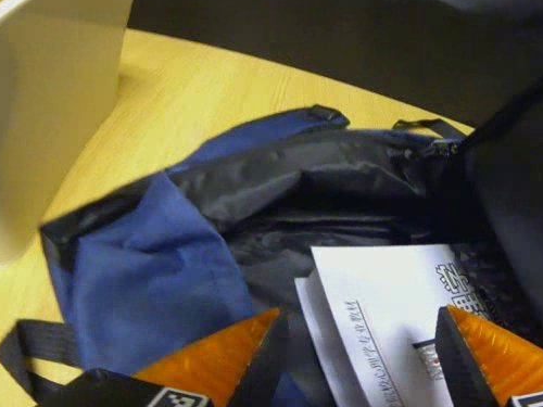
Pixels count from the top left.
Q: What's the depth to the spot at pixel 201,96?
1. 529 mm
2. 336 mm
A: 2
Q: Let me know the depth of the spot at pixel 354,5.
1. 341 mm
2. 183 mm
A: 1
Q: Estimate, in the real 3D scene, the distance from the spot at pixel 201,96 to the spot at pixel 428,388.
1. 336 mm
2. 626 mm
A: 1
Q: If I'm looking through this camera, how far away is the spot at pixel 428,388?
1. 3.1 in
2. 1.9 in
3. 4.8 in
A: 3
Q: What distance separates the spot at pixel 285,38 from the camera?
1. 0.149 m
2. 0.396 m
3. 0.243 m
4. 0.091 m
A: 2
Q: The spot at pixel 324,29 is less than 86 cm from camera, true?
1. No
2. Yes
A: 2
